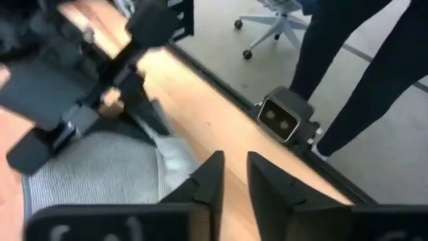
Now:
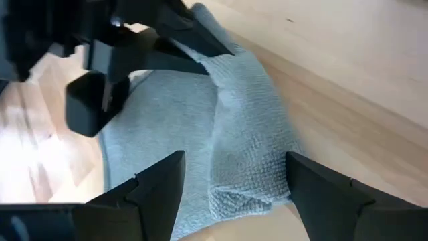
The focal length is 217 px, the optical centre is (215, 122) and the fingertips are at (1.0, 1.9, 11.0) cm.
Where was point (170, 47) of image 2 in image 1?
[131, 121]
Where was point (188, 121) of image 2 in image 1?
[129, 176]
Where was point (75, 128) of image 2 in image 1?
[16, 163]
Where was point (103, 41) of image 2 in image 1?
[91, 107]
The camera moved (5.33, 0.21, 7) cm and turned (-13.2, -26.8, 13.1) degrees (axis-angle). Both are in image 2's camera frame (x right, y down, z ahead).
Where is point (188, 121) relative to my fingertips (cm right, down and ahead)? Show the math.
Same point in image 1: (129, 176)
Lens distortion: small
With the camera's turn undone = (129, 176) rotated by (13.2, 26.8, -13.1) degrees = (243, 128)
Parallax in x = 243 − 188 = 55 px
Pixels from centre = 243 − 215 = 28 px
Depth = (focal length × move right − pixels from centre × move ahead) / parallax = (217 × 5.33 − 28 × 7) / 55 = (1156.61 − 196) / 55 = 960.61 / 55 = 17.5 cm
Right of the camera = (x − centre x) × depth / focal length = (188 − 215) × 17.5 / 217 = -2.2 cm
Down from the camera = (y − centre y) × depth / focal length = (121 − 122) × 17.5 / 217 = -0.1 cm
From the fingertips = (right, down, depth) − fingertips = (-2.2, -0.1, 17.5) − (1.0, 1.9, 11.0) = (-3.2, -2.0, 6.5) cm
Between the fingers? no
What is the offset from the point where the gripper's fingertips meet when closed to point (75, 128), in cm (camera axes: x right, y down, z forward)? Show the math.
Same point in image 1: (16, 163)
Lens distortion: small
With the camera's turn undone = (16, 163) rotated by (13.2, 26.8, -13.1) degrees = (161, 132)
Parallax in x = 161 − 75 = 86 px
Pixels from centre = 161 − 215 = -54 px
Depth = (focal length × move right − pixels from centre × move ahead) / parallax = (217 × 5.33 − (-54) × 7) / 86 = (1156.61 − (-378)) / 86 = 1534.61 / 86 = 17.8 cm
Right of the camera ≈ -11.6 cm
Down from the camera ≈ 0.5 cm
From the fingertips = (right, down, depth) − fingertips = (-11.6, 0.5, 17.8) − (1.0, 1.9, 11.0) = (-12.6, -1.4, 6.8) cm
Between the fingers? no
